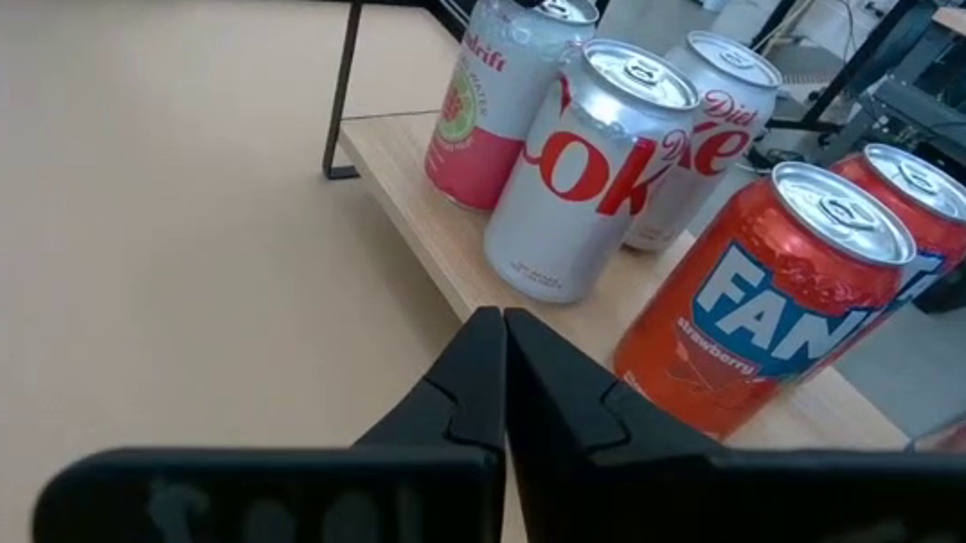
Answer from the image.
Is the silver-topped can at (610,130) narrow enough to be grasped by fingers that can open only to 4 cm? True or false?

false

Work out the camera-relative left/right, up/down and forward/back move that takes the orange-red Fanta strawberry can at (783,283) to the spot where the silver-topped can at (610,130) is. Measure in cm.

left by 4.7 cm / up by 5.9 cm / forward by 4.1 cm

Measured from the camera, is the white can at (734,76) farther or closer than the orange-red Fanta strawberry can at (783,283)?

farther

Would the white can at (734,76) need to be nudged right or left to be horizontally centred in the image?

left

Picture-wise, does getting the orange-red Fanta strawberry can at (783,283) to the white can at (734,76) require moving it down or up?

up

